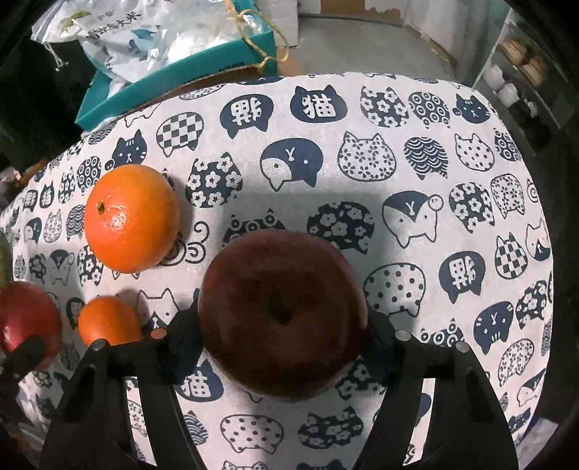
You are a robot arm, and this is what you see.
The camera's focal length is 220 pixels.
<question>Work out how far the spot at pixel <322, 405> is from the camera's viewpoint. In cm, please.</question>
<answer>Maybe 10.4 centimetres.</answer>
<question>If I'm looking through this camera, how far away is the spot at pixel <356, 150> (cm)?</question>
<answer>It's about 13.3 centimetres away.</answer>
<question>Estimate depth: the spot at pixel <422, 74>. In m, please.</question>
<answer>Around 0.662 metres.</answer>
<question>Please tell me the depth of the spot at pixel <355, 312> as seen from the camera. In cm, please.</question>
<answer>About 8.1 centimetres.</answer>
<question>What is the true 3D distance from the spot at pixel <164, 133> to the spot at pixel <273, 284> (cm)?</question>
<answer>Roughly 14.4 centimetres.</answer>
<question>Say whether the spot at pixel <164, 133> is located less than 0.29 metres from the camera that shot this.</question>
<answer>yes</answer>
